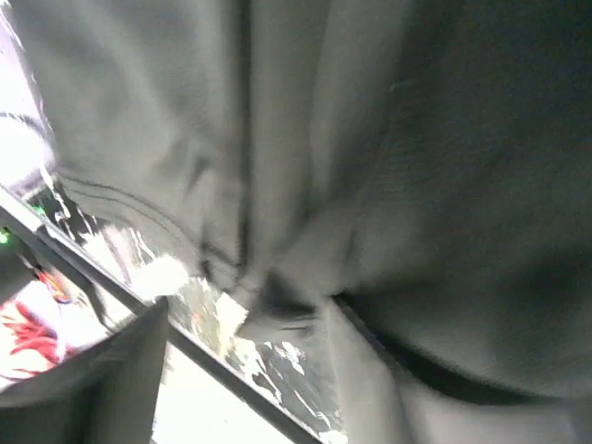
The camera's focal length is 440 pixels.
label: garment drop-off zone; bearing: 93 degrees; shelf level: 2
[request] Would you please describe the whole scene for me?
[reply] A large piece of dark grey or black fabric with a stitched edge fills much of the view, with the gripper's fingers close to it at the bottom. Behind it, a dark bar runs diagonally, with a shiny crinkled surface and something red and white at the lower left. Parts of the background are very bright and blurry.
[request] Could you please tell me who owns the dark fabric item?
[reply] Sorry, the photo can't show that.
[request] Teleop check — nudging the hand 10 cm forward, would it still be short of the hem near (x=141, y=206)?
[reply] No.
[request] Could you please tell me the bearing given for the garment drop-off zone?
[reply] The bearing given for the garment drop-off zone is 93 degrees.
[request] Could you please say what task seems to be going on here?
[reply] The gripper seems to be grasping or handling a piece of dark fabric.
